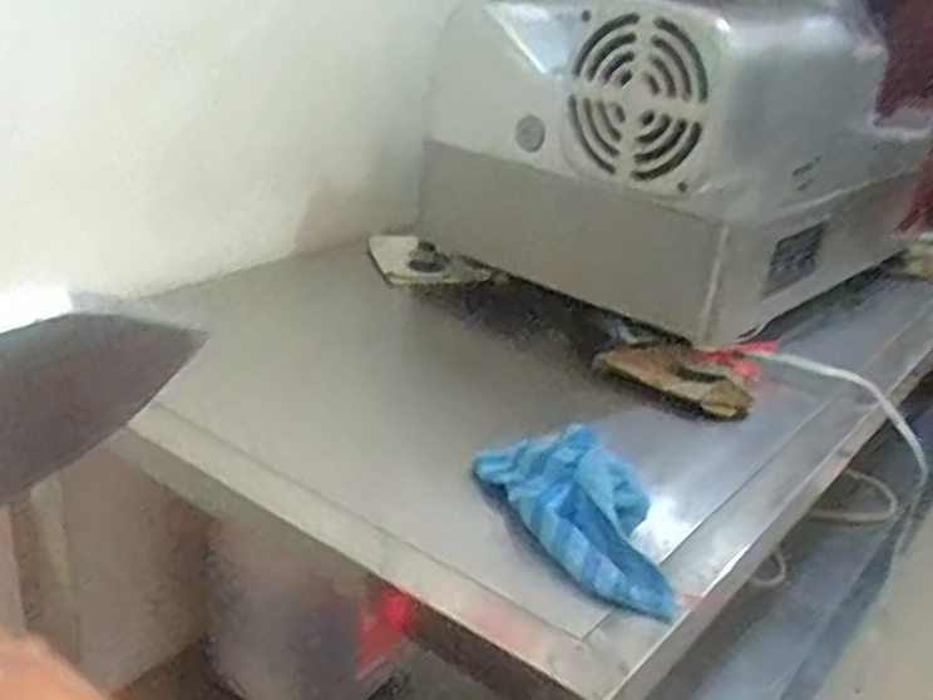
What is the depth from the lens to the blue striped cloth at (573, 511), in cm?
66.8
